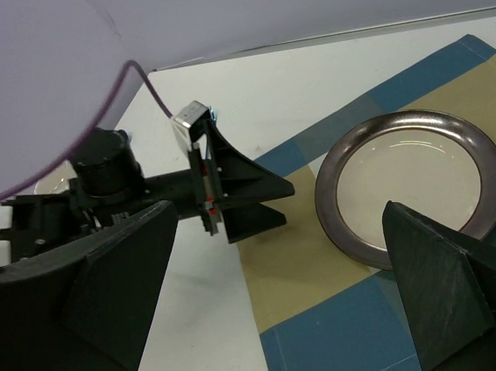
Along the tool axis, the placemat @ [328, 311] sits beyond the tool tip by 1.8 inches.
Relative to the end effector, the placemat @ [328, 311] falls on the right.
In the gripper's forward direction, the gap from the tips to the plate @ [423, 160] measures 8.2 inches.
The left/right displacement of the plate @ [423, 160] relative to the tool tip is 7.3 inches to the right.
